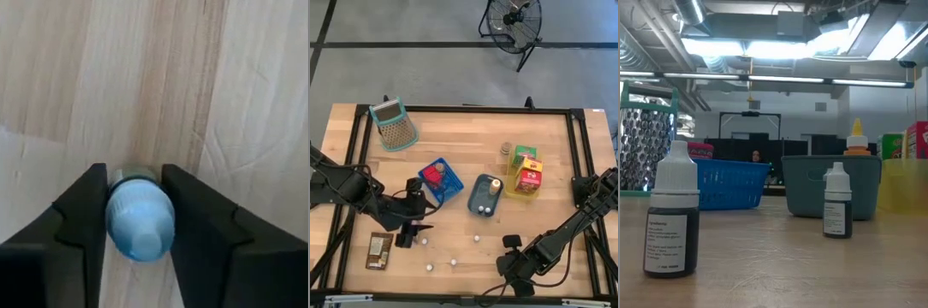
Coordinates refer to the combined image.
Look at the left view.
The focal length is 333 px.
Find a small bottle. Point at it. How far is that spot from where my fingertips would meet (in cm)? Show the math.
Where the fingertips would meet: at (137, 180), depth ≈ 10.9 cm
Small bottle: at (139, 218), depth ≈ 7.4 cm
Forward = object depth - fingertip depth = 7.4 - 10.9 = -3.5 cm
Right of the fingertips ≈ -0.3 cm
Down from the fingertips ≈ 0.3 cm
Total distance = √(forward² + right² + down²) = √((-3.5)² + (-0.3)² + 0.3²) = 3.5 cm
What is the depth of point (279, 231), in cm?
6.4
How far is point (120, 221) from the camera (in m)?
0.07
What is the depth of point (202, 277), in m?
0.07
